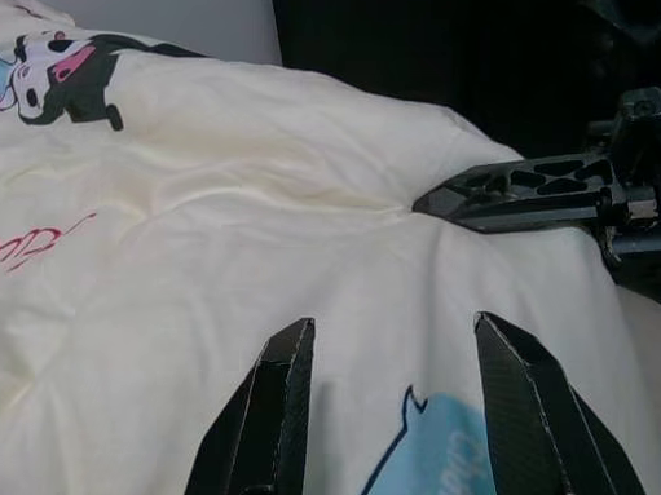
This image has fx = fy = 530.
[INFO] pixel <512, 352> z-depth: 91 millimetres
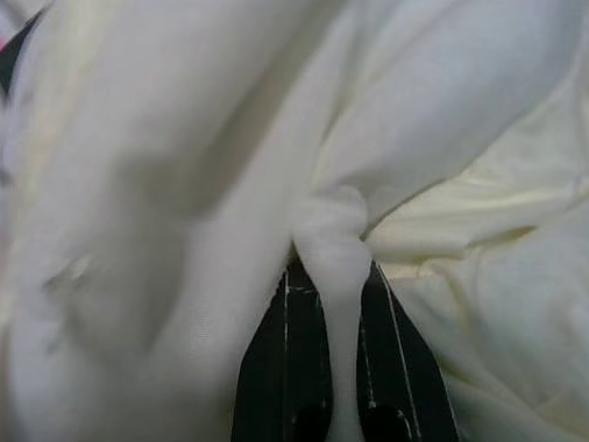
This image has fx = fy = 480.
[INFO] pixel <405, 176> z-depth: 100 millimetres
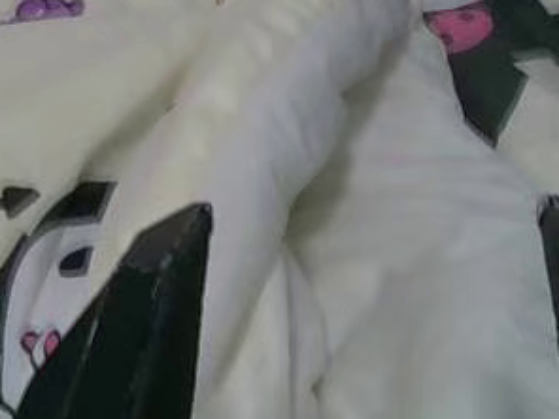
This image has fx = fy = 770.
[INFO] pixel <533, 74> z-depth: 409 millimetres
